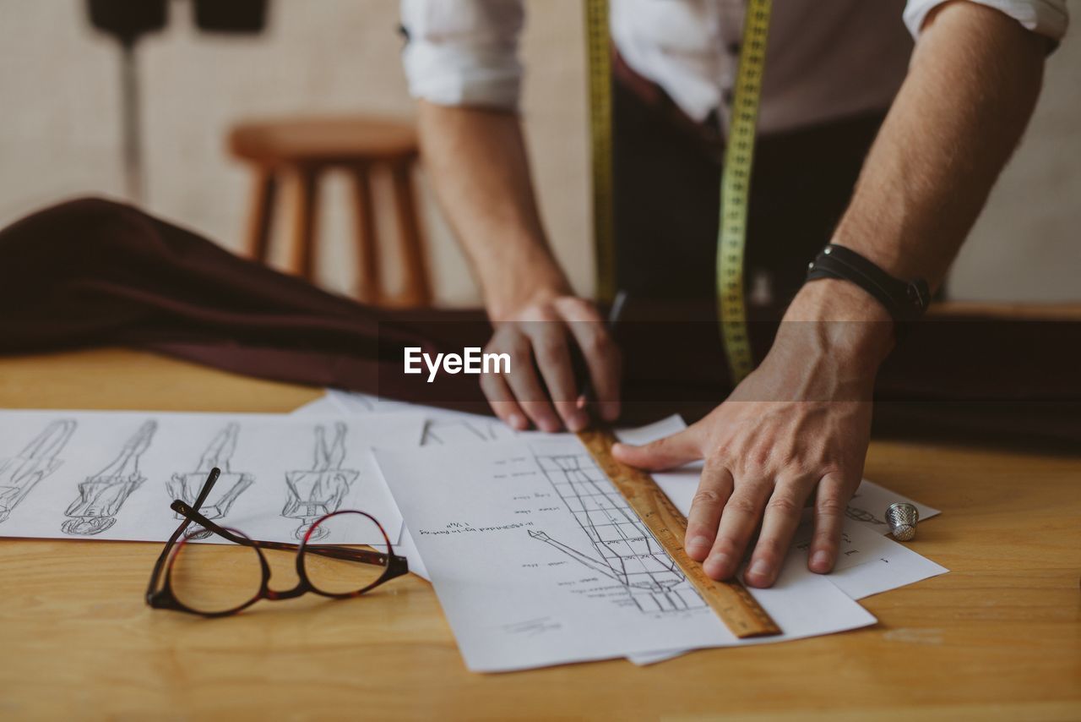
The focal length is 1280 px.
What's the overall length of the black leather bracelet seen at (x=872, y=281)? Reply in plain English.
Roughly 2.9 inches at its longest.

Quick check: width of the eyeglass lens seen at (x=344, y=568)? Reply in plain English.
Probably around 1.8 inches.

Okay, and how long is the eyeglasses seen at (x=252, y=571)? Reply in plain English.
Best guess, 5.0 inches.

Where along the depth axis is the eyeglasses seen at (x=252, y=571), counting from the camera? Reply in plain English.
I'd say 25.3 inches.

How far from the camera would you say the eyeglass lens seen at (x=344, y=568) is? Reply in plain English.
I'd estimate 25.4 inches.

